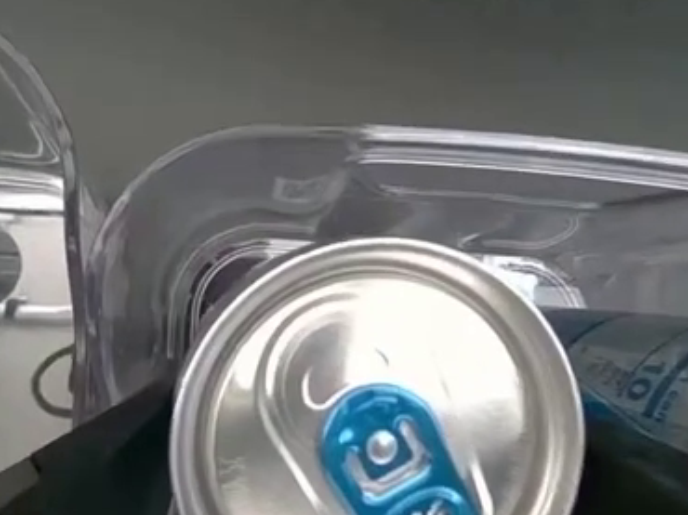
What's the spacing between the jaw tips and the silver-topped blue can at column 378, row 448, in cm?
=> Roughly 3.3 cm.
